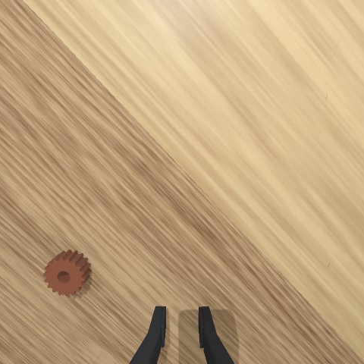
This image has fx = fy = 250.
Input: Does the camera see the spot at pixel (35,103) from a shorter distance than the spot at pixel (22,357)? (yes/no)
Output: Yes.
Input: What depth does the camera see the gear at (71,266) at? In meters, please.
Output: 0.154
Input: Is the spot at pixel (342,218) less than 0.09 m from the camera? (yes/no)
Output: No.
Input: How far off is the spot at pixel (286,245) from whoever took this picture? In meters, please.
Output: 0.160
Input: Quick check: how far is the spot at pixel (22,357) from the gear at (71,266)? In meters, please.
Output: 0.093
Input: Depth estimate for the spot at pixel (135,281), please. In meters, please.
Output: 0.167
